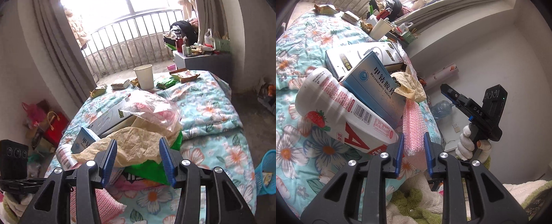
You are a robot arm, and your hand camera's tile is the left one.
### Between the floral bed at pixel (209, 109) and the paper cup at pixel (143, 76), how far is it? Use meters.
0.251m

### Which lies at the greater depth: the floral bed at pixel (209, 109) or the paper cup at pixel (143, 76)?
The paper cup

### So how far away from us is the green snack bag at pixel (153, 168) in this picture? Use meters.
0.186m

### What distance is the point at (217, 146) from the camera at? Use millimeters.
197mm

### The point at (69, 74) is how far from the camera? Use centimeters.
116.6cm

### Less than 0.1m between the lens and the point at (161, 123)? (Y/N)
N

